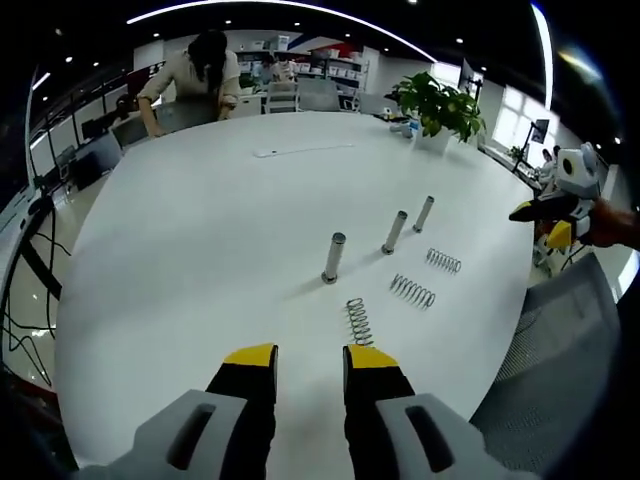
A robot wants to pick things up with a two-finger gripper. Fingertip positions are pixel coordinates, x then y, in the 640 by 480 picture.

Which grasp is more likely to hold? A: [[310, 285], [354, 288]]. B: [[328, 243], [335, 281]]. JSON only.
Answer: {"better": "B", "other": "misses"}

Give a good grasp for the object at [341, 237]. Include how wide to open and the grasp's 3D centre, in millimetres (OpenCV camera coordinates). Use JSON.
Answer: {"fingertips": [[318, 275], [348, 249]], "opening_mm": 46, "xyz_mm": [19, 11, 200]}

